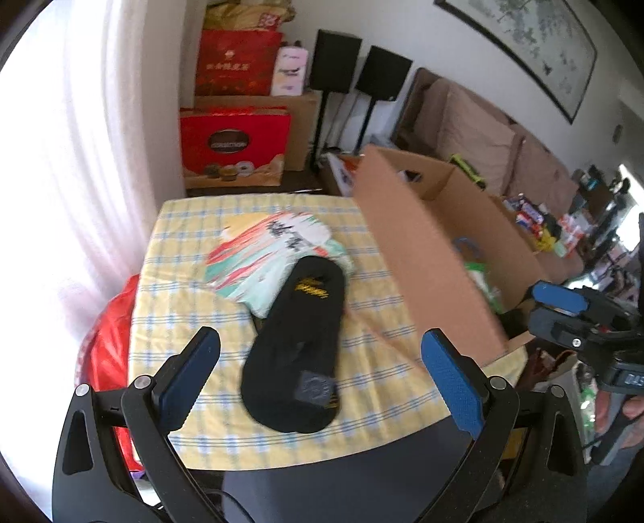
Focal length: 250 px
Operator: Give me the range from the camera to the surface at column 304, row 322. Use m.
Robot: 0.272
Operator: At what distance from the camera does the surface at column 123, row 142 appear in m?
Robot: 0.240
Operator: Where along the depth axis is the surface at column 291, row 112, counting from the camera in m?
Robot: 0.639
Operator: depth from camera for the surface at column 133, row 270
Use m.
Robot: 0.399
